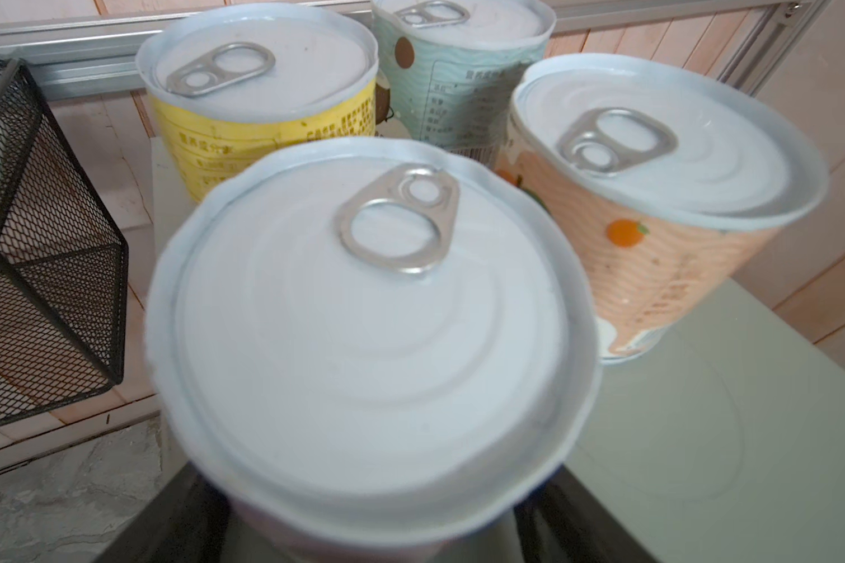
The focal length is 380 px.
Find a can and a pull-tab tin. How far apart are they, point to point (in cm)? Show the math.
Can: pixel (259, 77), depth ≈ 11.3 cm
Pull-tab tin: pixel (434, 203), depth ≈ 7.7 cm
Offset across the image ≈ 6.1 cm
Depth offset = 11.3 - 7.7 = 3.6 cm
Total distance = sqrt(offset across the image^2 + depth offset^2) = sqrt(6.1^2 + 3.6^2) = 7.1 cm
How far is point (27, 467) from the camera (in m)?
0.405
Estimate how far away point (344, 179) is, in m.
0.081
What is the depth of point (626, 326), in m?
0.108
